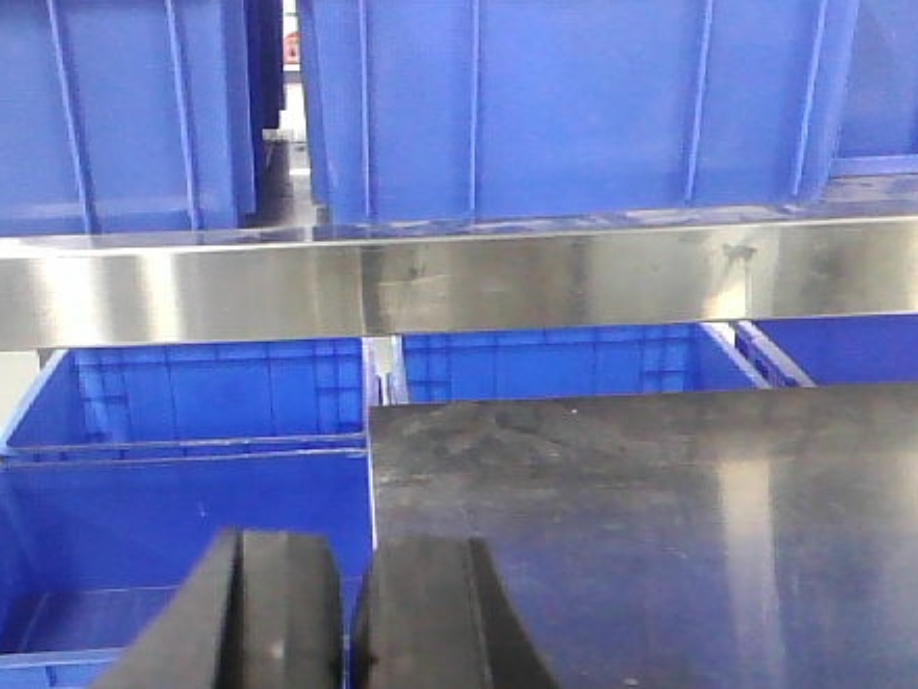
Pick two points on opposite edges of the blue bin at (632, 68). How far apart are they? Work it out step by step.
Real size ≈ 32.6 cm
Edges: (305, 77), (847, 63)
Size in the image = √((847 - 305)² + (77 - 63)²) = 542 px
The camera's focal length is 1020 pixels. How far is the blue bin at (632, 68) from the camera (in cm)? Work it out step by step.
Depth = focal length · real size / size in the image = 1020 · 32.6 / 542 = 61.4 cm
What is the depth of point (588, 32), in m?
0.61
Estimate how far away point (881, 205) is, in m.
0.62
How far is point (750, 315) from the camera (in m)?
0.60
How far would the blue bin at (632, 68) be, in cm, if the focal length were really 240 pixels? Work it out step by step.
Depth = focal length · real size / size in the image = 240 · 32.6 / 542 = 14.4 cm
